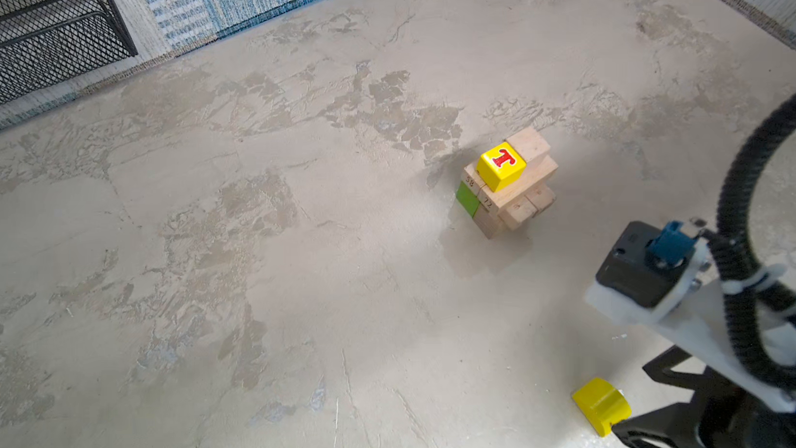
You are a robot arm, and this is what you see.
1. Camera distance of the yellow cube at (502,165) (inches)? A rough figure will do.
11
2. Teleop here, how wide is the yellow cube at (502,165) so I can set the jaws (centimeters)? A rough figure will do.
4
